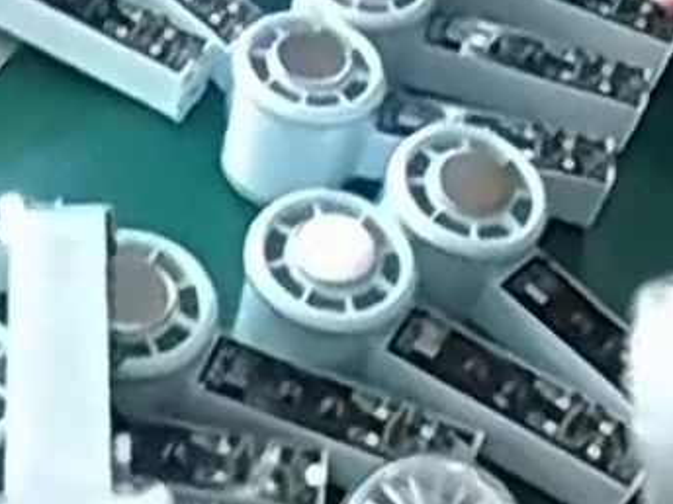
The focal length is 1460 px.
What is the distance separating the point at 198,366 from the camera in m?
0.474

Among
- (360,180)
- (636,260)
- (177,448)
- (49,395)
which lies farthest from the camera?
(636,260)

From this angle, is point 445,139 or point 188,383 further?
point 445,139

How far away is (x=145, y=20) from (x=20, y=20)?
54mm

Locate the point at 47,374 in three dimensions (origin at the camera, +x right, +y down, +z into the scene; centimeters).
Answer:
(-8.5, 3.6, 42.4)

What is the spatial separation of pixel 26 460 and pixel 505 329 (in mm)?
184

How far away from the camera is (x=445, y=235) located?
0.504m

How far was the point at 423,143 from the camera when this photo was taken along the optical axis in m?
0.529

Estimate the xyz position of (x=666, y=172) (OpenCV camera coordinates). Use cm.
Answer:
(14.2, -3.4, 64.1)

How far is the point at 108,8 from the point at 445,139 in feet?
0.533

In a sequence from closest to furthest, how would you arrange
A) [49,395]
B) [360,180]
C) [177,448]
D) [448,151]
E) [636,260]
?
[49,395] → [177,448] → [448,151] → [360,180] → [636,260]

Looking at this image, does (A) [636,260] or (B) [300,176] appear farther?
(A) [636,260]

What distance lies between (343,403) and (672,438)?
201 mm

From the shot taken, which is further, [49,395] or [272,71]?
[272,71]

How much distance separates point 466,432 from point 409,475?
0.052 metres

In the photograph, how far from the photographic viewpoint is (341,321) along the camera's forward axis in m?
0.480

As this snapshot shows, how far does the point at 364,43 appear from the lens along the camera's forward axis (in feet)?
1.844

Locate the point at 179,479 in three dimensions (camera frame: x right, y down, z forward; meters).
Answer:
(-0.050, 0.072, 0.459)

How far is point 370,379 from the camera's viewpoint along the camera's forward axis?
495 mm

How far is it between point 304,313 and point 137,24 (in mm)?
181

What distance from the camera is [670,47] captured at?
24.78 inches

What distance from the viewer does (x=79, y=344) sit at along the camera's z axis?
0.430m

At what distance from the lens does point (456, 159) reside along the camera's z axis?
0.524m
